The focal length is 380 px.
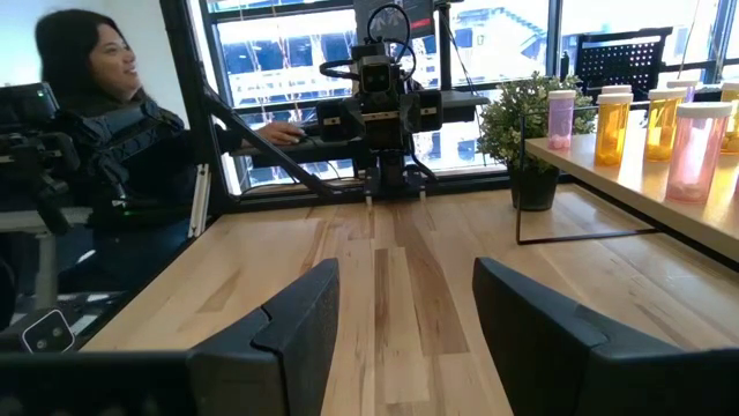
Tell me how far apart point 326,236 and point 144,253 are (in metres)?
0.306

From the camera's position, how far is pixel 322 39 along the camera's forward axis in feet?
9.319

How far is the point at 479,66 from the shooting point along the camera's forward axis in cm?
323.9

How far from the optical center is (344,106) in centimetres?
56.2

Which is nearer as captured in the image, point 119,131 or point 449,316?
point 449,316

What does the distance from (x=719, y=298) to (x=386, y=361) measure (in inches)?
13.66

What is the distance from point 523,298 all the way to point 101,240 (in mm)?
827

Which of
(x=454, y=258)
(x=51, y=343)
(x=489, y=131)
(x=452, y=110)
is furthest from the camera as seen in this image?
(x=452, y=110)

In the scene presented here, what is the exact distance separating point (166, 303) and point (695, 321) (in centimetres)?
57.6

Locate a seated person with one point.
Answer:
(116, 67)

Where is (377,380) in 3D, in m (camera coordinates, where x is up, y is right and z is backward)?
(-0.147, 0.000, -0.321)

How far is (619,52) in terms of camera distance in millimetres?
2084

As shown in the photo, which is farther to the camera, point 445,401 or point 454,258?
point 454,258

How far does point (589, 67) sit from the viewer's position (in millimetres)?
2127

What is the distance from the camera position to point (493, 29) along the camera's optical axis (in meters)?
3.110

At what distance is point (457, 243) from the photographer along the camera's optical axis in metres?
0.552

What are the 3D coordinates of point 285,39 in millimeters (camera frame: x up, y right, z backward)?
(1298, -703, -2862)

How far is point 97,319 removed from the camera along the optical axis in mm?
440
